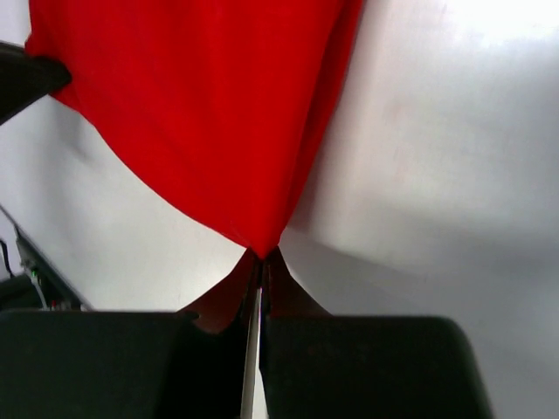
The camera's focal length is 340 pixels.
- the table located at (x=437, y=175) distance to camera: 4 inches
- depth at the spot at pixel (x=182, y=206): 7 inches
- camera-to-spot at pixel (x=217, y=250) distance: 8 inches
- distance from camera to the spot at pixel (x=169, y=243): 9 inches
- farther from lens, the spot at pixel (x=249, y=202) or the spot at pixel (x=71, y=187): The spot at pixel (x=71, y=187)
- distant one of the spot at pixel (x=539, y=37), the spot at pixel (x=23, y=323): The spot at pixel (x=539, y=37)
